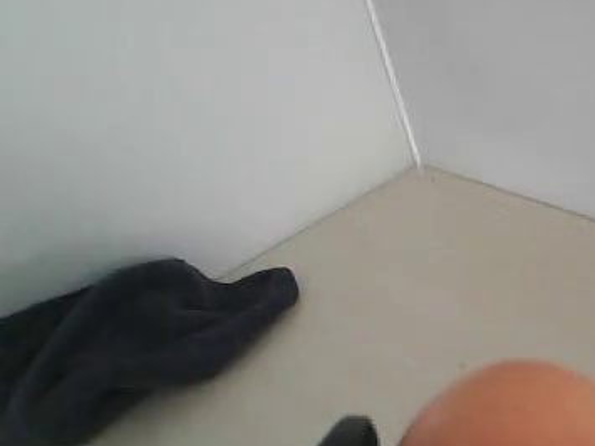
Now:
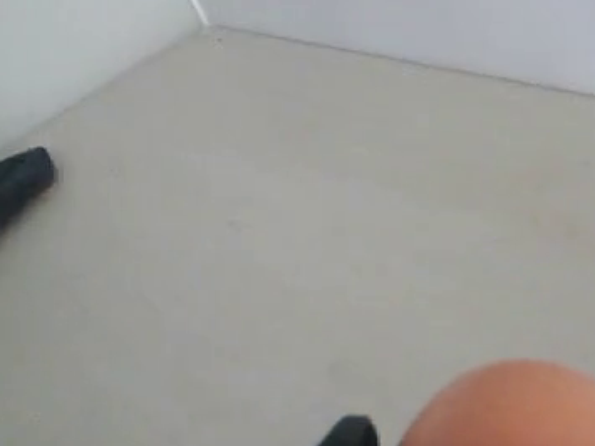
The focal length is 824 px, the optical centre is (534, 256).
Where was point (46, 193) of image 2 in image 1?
[289, 311]
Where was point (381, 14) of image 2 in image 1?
[592, 183]
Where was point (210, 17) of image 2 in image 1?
[422, 156]
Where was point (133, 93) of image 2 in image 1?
[356, 221]
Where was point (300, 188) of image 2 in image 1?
[519, 338]
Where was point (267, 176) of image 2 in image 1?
[487, 322]
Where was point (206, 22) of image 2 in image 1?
[419, 161]
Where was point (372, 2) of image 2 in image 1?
[586, 173]
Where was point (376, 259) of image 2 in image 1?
out of view
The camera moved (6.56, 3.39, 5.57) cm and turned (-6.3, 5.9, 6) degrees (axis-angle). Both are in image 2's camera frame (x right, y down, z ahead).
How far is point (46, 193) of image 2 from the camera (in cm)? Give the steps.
Same point in image 1: (289, 311)
Lens distortion: too large to triangulate
Depth: about 50.0 cm
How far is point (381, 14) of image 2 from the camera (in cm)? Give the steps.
Same point in image 1: (592, 183)
Lens distortion: small
Corrected for the turn = (592, 183) rotated by (6.3, -5.9, -6) degrees = (495, 89)
Shift in x = 495 - 381 = 114 px
Pixels from centre = 495 - 534 = -39 px
Depth = (focal length * move right - pixels from centre * move ahead) / shift = (824 * 6.56 - (-39) * 5.57) / 114 = (5405.44 - (-217.23)) / 114 = 5622.67 / 114 = 49.3 cm
